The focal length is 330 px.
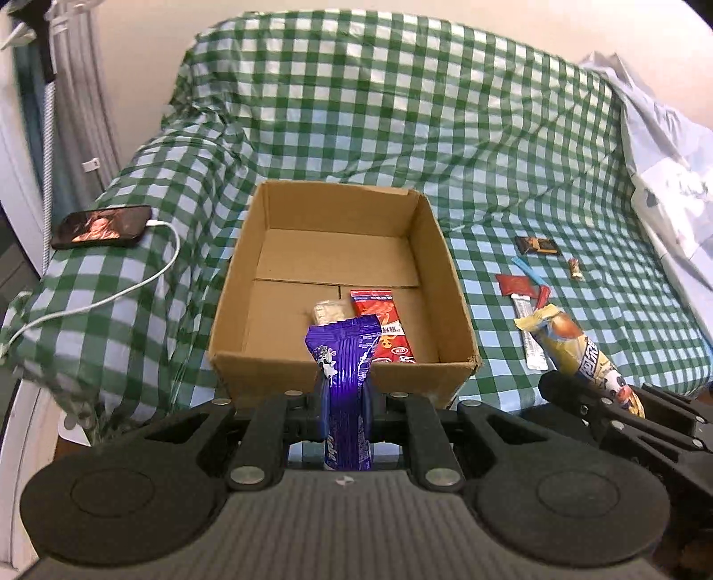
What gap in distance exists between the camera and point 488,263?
62.7 cm

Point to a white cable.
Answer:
(133,285)

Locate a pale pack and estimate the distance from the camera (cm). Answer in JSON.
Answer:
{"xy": [327, 309], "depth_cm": 44.8}

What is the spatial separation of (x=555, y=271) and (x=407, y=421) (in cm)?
70.8

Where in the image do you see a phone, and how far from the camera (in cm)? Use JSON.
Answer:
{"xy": [103, 226], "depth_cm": 35.8}

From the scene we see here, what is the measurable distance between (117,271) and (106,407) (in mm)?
164

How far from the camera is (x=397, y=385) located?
13.35 inches

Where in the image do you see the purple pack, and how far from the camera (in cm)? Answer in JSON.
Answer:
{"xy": [345, 379], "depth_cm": 13.0}

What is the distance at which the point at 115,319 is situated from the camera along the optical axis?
12.12 inches

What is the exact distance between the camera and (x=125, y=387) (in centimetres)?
29.6

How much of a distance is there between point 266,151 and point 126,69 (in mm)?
607

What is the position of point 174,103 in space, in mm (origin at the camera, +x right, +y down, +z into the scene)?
(-463, -520, 688)

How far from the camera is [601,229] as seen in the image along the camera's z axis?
76.5 cm

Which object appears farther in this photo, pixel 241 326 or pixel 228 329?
pixel 241 326

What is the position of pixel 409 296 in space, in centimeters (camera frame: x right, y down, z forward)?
(9.8, -0.1, 51.5)

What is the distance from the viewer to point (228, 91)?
0.63 metres

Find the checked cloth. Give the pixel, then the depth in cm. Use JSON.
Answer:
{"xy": [401, 111], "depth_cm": 68.1}

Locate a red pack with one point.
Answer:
(383, 325)

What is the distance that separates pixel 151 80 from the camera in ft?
2.33

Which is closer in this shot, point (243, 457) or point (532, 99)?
point (243, 457)

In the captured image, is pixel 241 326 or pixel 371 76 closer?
pixel 241 326

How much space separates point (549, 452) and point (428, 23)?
2.812 ft

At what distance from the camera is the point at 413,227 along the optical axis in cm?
58.6
